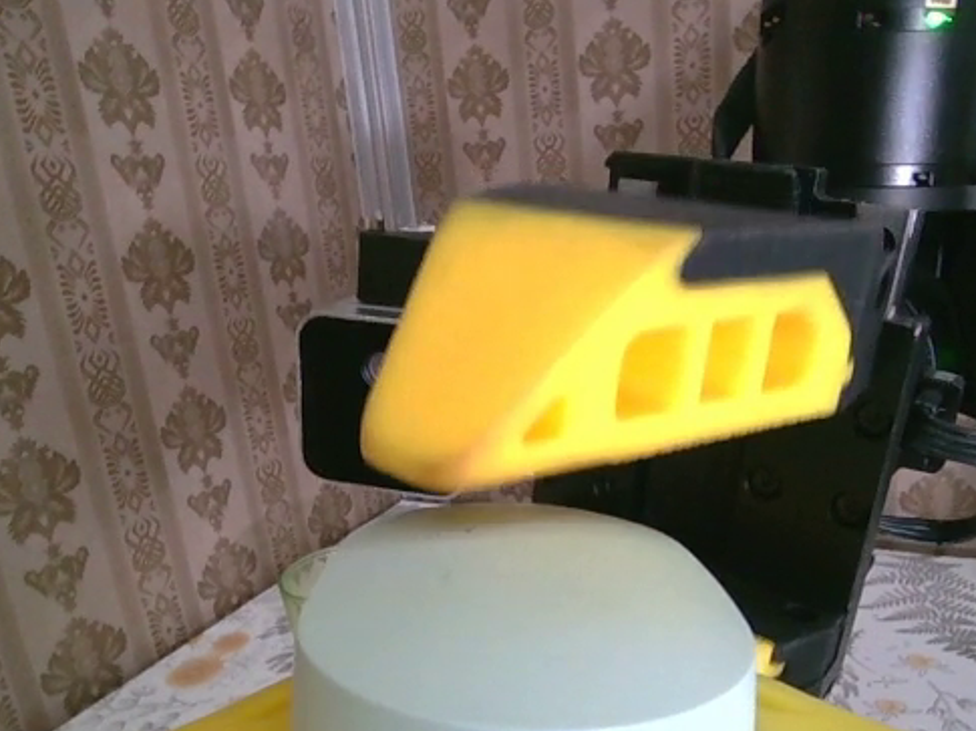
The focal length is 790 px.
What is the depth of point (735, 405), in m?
0.095
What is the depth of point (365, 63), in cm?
79.7
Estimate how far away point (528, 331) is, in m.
0.081
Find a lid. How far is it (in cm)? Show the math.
Position in the image: (524, 669)
Endpoints: (298, 660), (753, 684)
Apparent span = √((753 - 298)² + (684 - 660)²) = 456 px
Physical span ≈ 3.6 cm
Distance from the camera = focal length × physical span / apparent span = 790 × 3.6 / 456 = 6.2 cm
